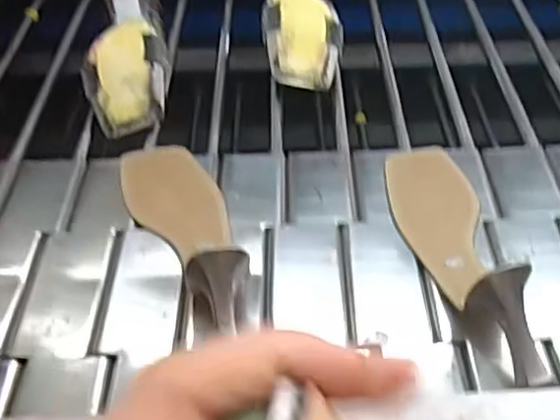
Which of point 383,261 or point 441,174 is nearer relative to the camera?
point 383,261

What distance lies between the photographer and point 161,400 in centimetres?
13.3

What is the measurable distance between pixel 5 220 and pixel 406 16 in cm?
60.2

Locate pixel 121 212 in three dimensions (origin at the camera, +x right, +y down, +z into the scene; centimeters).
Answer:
(-14.0, 0.2, 59.6)

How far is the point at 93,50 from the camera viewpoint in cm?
68.4

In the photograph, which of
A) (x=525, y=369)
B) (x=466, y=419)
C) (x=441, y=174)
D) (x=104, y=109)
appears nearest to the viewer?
(x=466, y=419)

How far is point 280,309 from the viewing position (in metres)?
0.52

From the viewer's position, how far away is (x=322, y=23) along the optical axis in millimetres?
720

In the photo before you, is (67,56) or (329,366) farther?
(67,56)

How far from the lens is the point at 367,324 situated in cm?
50.6

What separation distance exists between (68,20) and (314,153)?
1.367 feet

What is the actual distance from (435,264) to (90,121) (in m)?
0.38

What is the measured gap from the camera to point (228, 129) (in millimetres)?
1023

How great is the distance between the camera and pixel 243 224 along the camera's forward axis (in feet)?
1.93

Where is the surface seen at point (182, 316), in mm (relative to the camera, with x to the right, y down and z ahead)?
(-75, 82, 521)

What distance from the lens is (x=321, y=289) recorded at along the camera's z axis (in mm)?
536

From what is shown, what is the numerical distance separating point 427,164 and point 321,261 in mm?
153

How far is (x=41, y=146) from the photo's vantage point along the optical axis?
0.74 metres

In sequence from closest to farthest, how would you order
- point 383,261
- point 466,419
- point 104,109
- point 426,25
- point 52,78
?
point 466,419 → point 383,261 → point 104,109 → point 52,78 → point 426,25

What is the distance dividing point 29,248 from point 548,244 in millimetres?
441

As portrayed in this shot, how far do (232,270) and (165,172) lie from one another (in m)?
0.17

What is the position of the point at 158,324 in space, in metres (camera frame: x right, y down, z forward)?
(-0.092, 0.087, 0.513)

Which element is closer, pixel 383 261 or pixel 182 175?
pixel 383 261
